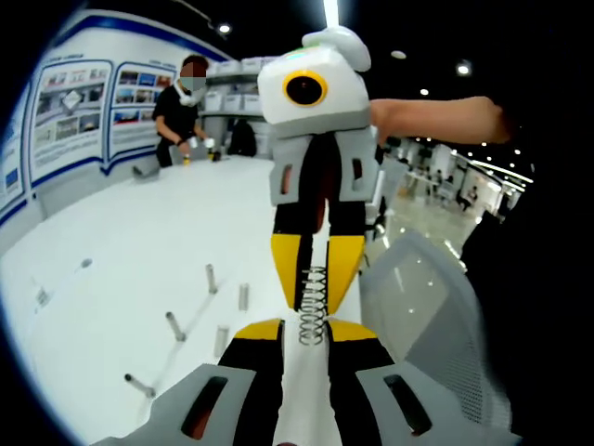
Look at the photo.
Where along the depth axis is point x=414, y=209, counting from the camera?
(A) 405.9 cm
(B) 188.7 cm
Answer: A
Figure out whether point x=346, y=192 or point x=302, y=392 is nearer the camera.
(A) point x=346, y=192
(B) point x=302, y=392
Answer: A
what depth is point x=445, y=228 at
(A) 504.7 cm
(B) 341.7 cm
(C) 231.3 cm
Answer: B
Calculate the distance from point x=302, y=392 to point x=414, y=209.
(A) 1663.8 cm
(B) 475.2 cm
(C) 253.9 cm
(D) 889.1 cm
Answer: B
